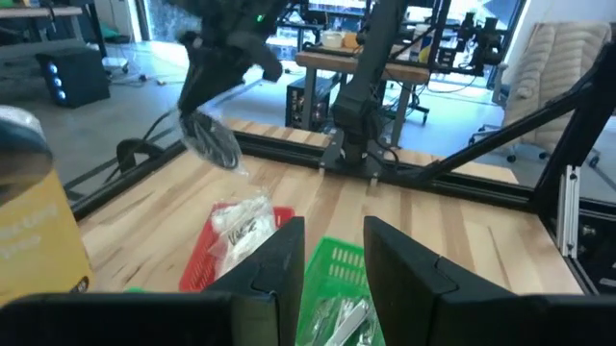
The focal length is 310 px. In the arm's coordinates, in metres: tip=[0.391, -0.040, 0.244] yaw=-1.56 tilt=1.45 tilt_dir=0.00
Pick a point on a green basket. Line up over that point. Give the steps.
Green basket: at (334, 278)
Going straight down, the gripper lands: below the picture
Gap right in the picture: about 0.040 m
Gap up in the picture: about 0.215 m
Picture right, in the arm's axes = (cos(yaw), sin(yaw)) = (cos(-1.56), sin(-1.56)) = (0.011, -1.000)
Picture up, in the arm's axes = (-sin(yaw), cos(yaw)) = (1.000, 0.011)
Move = gap right * picture right + gap up * picture up = 0.040 * (0.011, -1.000) + 0.215 * (1.000, 0.011) = (0.215, -0.038) m
Target = tip + move = (0.391, -0.040) + (0.215, -0.038) = (0.606, -0.078) m
Distance to move = sqrt(0.215^2 + (-0.038)^2) = 0.218 m
Already lined up (within 0.02 m)? 0.218 >= 0.02, so no
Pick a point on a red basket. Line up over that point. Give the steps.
Red basket: at (199, 272)
Going straight down, the gripper lands: below the picture
Gap right in the picture: about -0.120 m
Gap up in the picture: about 0.176 m
Picture right, in the arm's axes = (cos(yaw), sin(yaw)) = (cos(-1.56), sin(-1.56)) = (0.011, -1.000)
Picture up, in the arm's axes = (-sin(yaw), cos(yaw)) = (1.000, 0.011)
Move = gap right * picture right + gap up * picture up = -0.120 * (0.011, -1.000) + 0.176 * (1.000, 0.011) = (0.175, 0.122) m
Target = tip + move = (0.391, -0.040) + (0.175, 0.122) = (0.566, 0.082) m
Distance to move = sqrt(0.175^2 + 0.122^2) = 0.213 m
Already lined up (within 0.02 m)? 0.213 >= 0.02, so no
